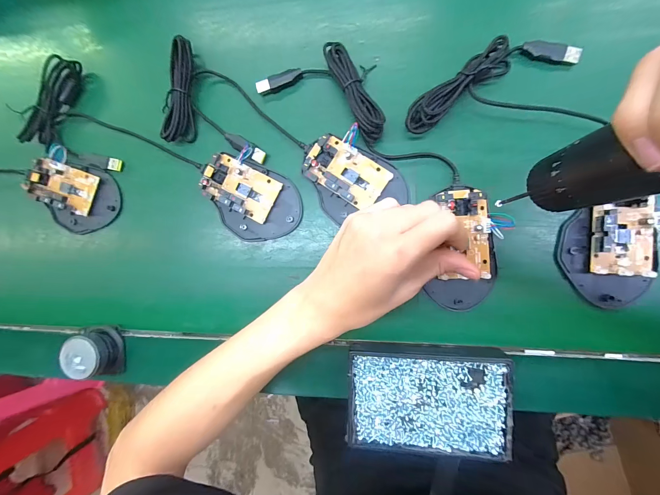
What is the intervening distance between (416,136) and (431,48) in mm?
82

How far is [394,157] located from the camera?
0.272 m

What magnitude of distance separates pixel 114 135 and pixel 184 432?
0.298 m

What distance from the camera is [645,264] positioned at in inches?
9.21

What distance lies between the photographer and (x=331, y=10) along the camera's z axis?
0.920ft

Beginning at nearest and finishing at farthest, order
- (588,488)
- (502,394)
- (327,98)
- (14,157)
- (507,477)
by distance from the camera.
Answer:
(502,394) < (327,98) < (507,477) < (14,157) < (588,488)

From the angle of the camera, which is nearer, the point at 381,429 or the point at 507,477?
the point at 381,429

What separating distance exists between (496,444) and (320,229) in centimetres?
24.1

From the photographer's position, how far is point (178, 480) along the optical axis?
258mm

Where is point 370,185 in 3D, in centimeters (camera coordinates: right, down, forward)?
(3.7, -5.7, 26.7)

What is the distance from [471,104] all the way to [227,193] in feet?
0.776

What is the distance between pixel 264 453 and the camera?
1006 mm

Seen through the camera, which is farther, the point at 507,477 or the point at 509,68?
the point at 507,477

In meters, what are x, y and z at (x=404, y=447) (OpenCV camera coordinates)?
(0.067, 0.179, 0.257)

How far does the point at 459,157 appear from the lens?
261mm

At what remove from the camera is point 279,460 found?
39.42 inches

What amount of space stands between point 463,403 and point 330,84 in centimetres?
31.8

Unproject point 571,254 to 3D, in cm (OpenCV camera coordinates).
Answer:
(20.8, 0.6, 24.8)

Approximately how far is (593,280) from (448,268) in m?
0.143

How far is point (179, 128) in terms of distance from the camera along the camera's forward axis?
291 mm

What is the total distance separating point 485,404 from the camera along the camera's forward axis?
0.246m

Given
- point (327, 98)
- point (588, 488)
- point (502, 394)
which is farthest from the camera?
point (588, 488)

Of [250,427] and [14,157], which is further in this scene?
[250,427]
